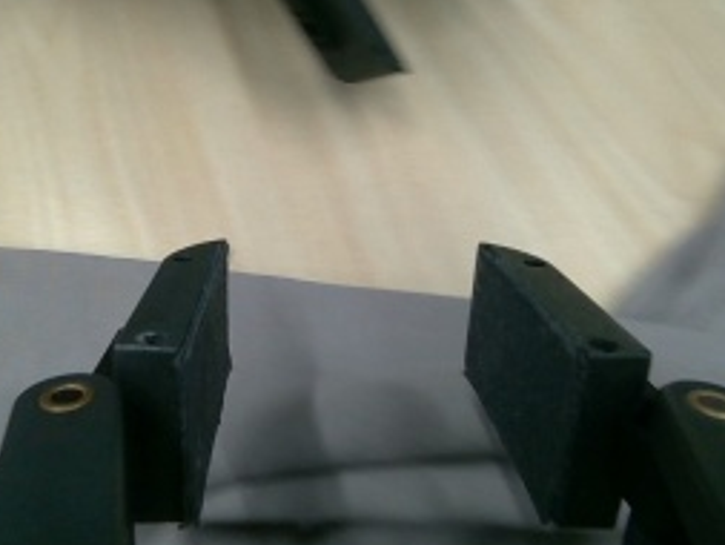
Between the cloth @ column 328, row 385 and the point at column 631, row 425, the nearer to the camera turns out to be the point at column 631, row 425.
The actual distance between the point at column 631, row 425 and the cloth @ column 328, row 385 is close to nine centimetres.
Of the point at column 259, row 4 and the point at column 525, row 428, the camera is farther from the point at column 259, row 4.
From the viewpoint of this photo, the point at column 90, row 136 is nineteen centimetres away.
